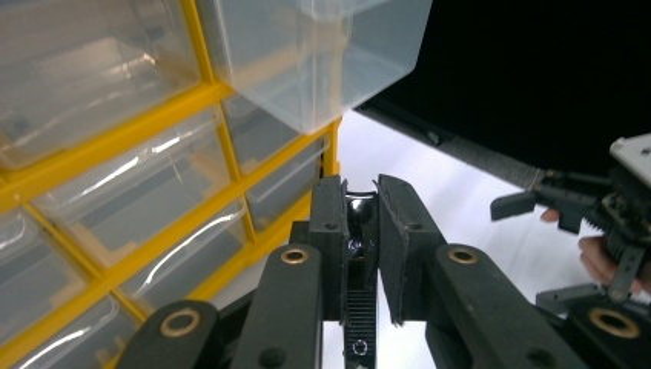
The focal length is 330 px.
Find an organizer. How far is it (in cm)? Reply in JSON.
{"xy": [310, 54], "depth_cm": 15.2}
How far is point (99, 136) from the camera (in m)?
0.186
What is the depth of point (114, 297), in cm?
24.0
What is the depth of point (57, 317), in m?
0.212
